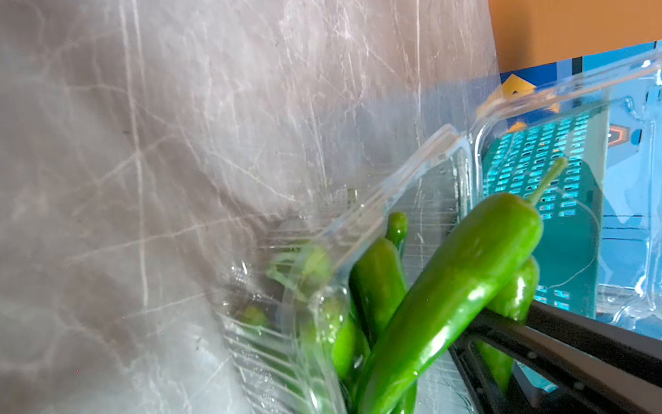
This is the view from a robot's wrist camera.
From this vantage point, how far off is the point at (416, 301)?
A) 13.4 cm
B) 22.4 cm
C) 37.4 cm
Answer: A
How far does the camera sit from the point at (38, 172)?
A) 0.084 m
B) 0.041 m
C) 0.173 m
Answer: A
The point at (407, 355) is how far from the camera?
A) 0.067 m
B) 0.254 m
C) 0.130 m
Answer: C
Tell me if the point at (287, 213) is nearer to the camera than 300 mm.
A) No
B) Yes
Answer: B
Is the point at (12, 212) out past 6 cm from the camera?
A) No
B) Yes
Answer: B
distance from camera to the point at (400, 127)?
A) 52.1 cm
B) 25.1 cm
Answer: B
